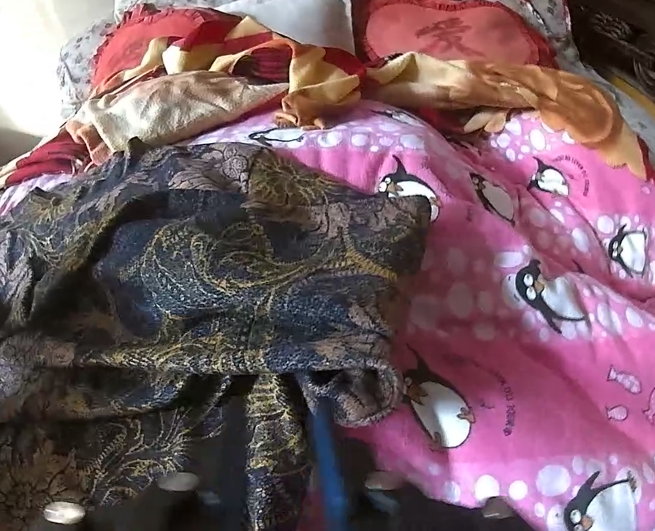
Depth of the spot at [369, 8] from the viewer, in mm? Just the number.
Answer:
675
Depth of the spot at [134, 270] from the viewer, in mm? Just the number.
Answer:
185
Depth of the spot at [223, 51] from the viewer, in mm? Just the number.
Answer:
448
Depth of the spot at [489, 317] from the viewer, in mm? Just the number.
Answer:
206
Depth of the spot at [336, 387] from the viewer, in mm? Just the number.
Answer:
155
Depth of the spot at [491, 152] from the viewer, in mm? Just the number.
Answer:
393
